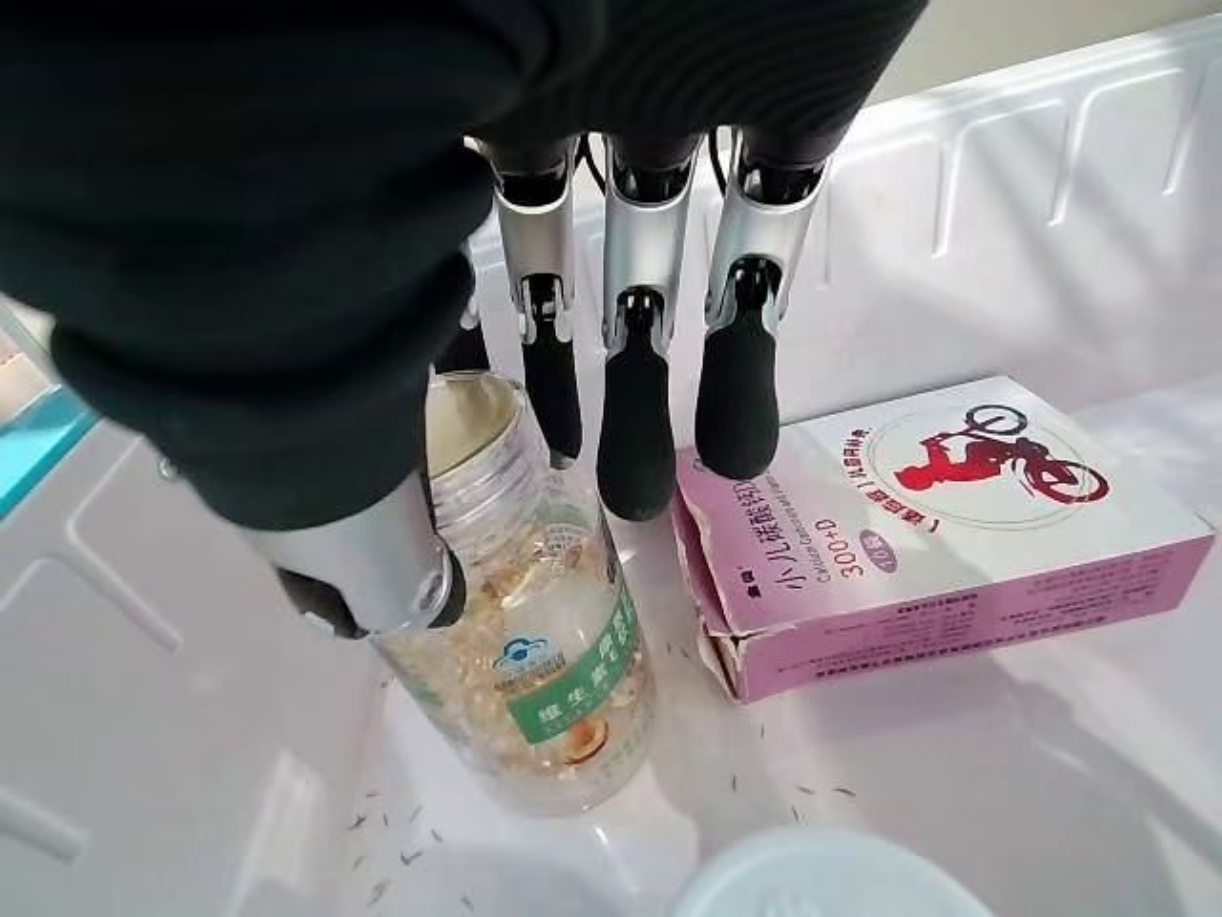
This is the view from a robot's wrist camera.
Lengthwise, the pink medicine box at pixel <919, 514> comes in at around 11.4 cm.
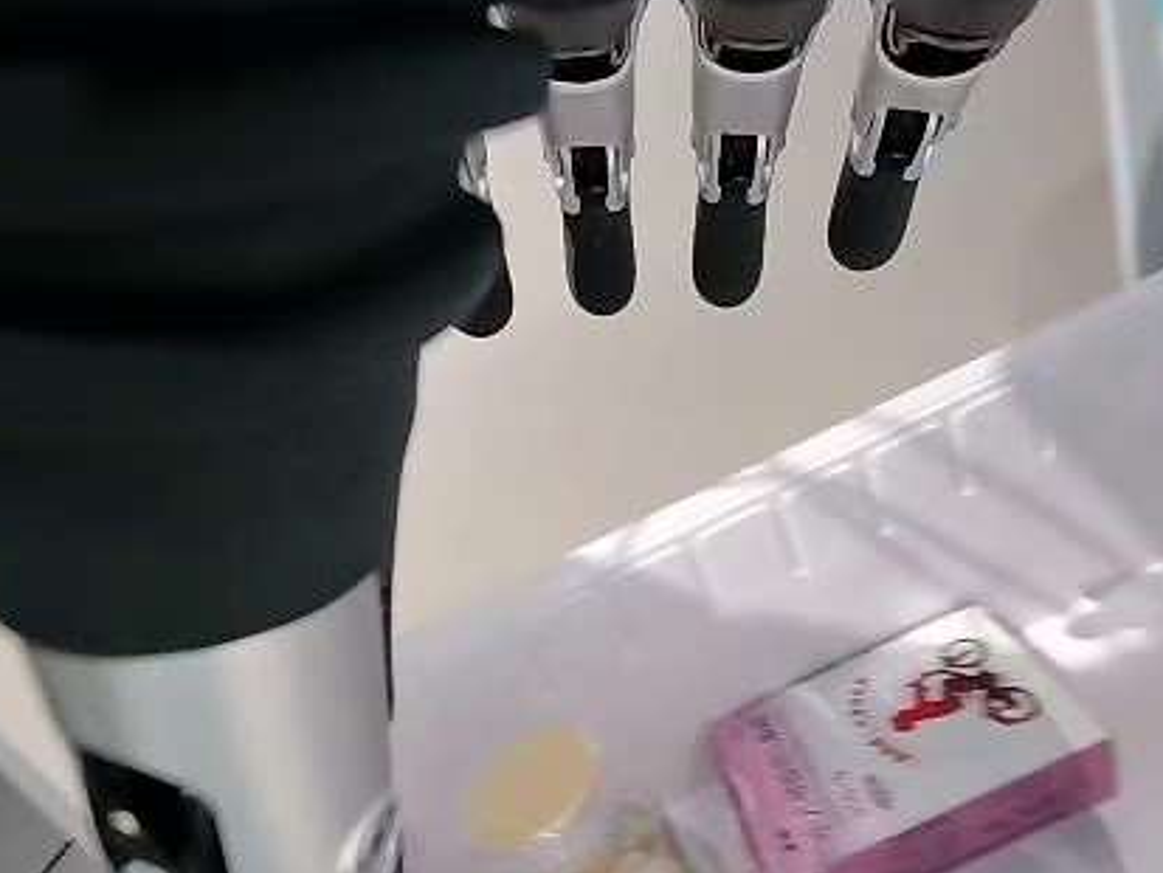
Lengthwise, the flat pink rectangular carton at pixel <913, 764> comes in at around 11.0 cm.
